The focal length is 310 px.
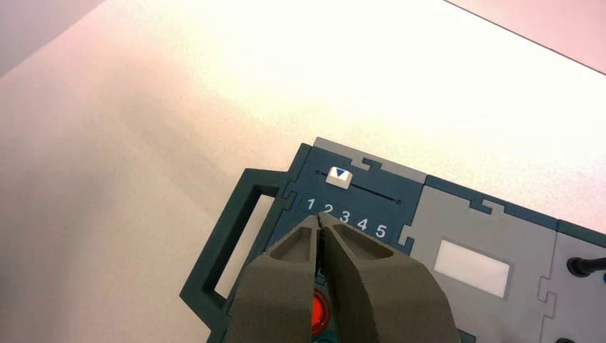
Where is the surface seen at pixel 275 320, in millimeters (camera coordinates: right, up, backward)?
(-6, -35, -69)

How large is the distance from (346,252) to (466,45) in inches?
16.63

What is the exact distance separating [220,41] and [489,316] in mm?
455

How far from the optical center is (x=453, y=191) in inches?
9.64

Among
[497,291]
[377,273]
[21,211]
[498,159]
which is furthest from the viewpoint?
[21,211]

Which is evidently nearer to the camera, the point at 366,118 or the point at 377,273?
the point at 377,273

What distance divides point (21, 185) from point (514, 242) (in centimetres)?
54.4

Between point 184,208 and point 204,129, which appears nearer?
point 184,208

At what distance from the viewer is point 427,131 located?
1.188 ft

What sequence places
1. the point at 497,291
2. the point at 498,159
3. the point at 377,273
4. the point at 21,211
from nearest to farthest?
the point at 377,273
the point at 497,291
the point at 498,159
the point at 21,211

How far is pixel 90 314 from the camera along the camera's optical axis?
31.7 cm

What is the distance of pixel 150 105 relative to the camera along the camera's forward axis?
16.36 inches

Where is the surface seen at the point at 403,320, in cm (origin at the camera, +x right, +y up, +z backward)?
(2.3, -3.5, -7.0)

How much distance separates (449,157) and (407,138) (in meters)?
0.051

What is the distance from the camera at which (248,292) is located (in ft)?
0.236

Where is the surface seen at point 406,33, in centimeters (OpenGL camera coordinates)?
(14.7, 19.0, -42.3)

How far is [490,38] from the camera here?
406 millimetres

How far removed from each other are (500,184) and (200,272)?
0.317m

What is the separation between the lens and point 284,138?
37.6 cm

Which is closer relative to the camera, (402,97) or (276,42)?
(402,97)

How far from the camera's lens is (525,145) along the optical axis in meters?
0.344

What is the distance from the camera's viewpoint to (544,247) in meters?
0.223

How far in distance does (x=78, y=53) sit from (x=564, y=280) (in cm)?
64.5
